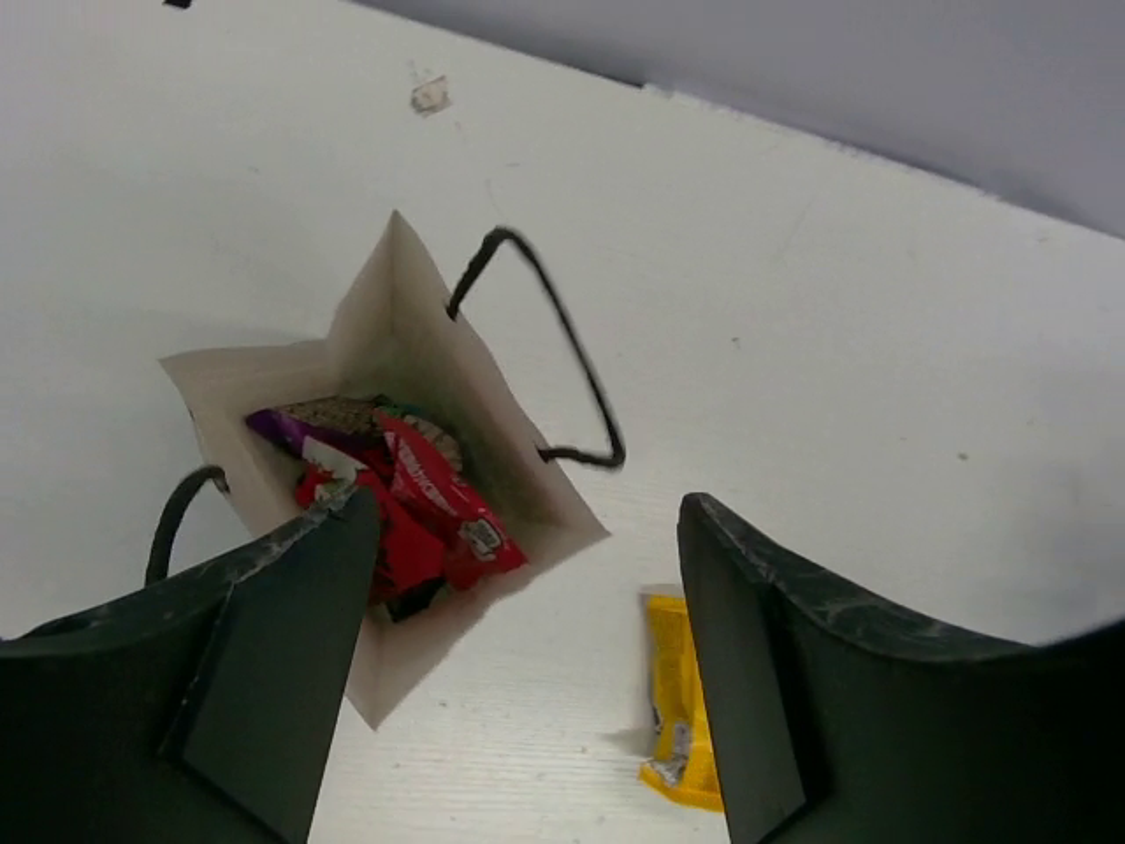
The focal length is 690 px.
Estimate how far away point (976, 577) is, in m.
0.519
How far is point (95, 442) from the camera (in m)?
0.389
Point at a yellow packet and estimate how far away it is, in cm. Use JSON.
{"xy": [681, 765], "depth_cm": 40.9}
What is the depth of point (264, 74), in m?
0.434
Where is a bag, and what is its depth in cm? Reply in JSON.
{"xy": [399, 341], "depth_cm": 30.1}
